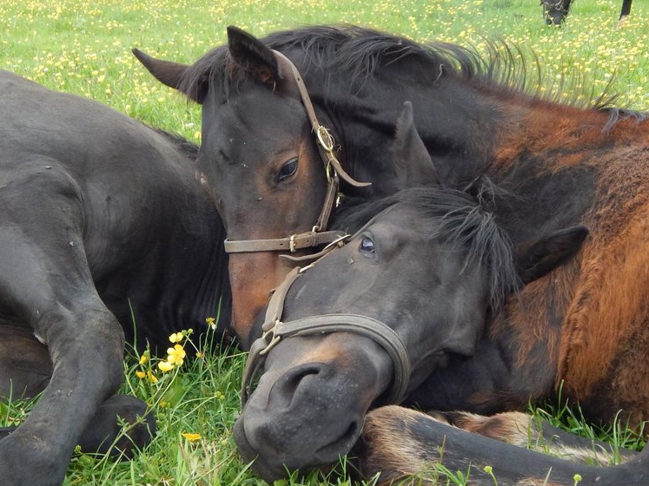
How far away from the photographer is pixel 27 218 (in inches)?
134

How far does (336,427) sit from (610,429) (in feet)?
4.05

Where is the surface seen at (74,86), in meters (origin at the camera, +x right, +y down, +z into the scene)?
(-2.25, -1.41, 8.15)

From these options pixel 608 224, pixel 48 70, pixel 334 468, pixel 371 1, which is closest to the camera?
pixel 334 468

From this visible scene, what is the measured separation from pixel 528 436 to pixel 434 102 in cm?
156

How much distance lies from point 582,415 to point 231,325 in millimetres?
1527

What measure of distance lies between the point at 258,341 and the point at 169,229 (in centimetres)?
118

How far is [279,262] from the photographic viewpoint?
354 centimetres

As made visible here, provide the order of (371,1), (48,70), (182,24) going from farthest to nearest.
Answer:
(371,1), (182,24), (48,70)

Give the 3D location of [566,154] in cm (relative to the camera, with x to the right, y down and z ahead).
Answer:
(101, -37, 381)

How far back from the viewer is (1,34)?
12.7 metres

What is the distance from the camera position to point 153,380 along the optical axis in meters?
3.58

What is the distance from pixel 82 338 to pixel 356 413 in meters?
0.99

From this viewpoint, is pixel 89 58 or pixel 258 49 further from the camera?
pixel 89 58

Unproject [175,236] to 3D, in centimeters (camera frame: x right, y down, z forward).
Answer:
(-68, -3, 419)

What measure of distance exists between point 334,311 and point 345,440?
1.57ft

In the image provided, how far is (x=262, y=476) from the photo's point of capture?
2.81 m

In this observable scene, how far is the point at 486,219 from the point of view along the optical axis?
11.2 ft

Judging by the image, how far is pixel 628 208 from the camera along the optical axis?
349cm

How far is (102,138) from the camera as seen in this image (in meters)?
3.98

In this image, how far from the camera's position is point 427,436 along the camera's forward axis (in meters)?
3.03

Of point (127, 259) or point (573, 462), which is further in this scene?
point (127, 259)

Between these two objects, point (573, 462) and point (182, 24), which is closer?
point (573, 462)
